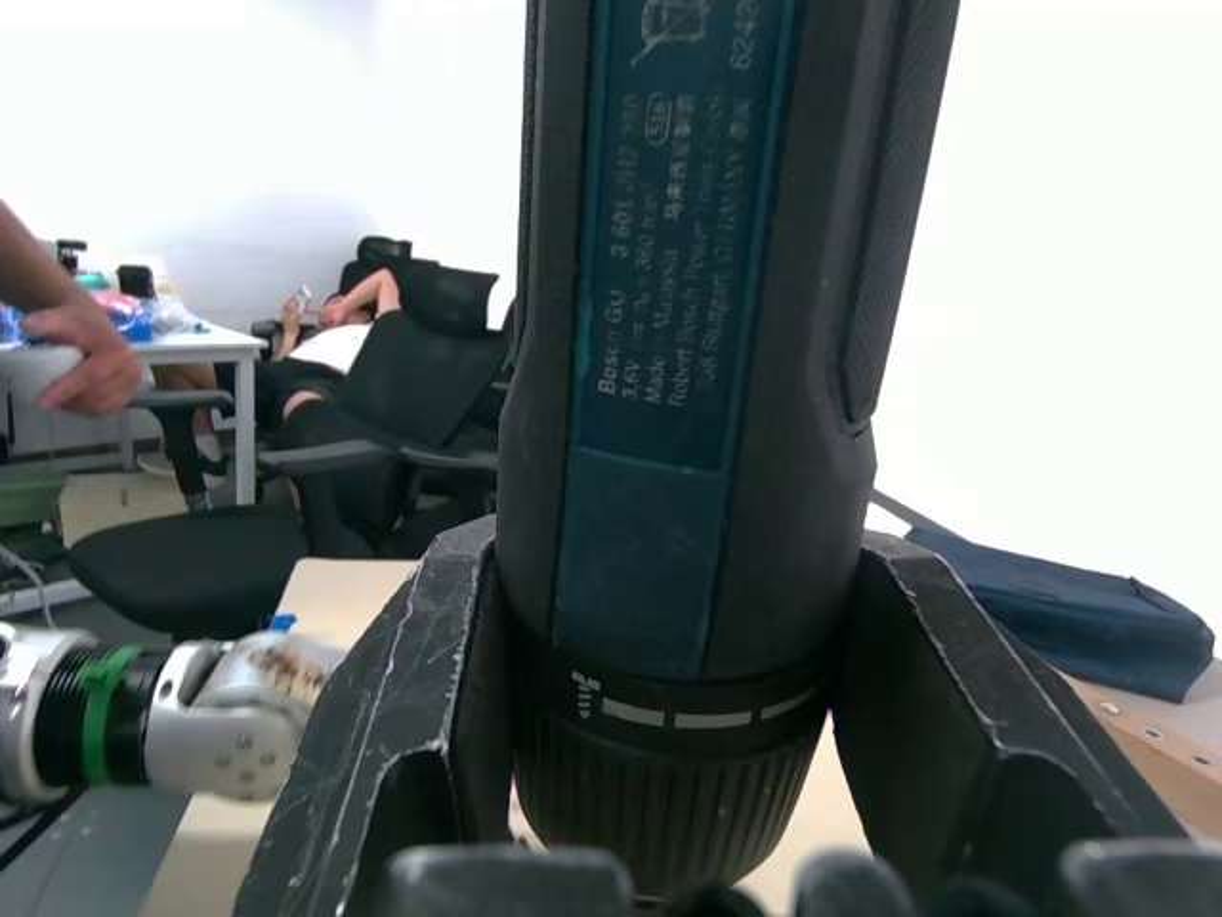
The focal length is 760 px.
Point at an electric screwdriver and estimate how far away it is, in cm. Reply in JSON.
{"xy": [728, 151], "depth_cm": 5.6}
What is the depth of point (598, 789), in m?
0.076
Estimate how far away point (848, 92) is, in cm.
5.5
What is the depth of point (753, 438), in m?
0.061
